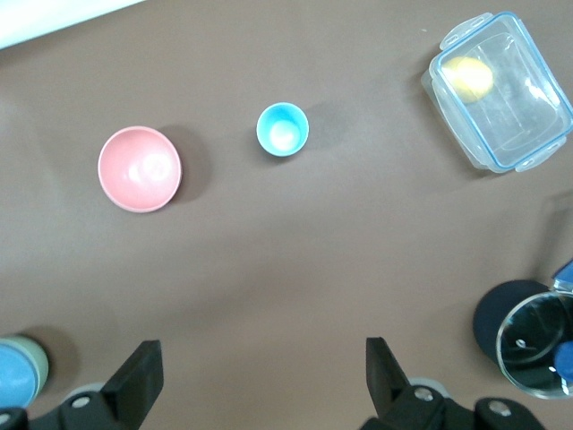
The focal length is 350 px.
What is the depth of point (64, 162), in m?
0.605
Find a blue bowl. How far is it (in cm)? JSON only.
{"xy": [281, 124], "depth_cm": 56.6}
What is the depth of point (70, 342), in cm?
64.6
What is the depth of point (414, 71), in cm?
56.2
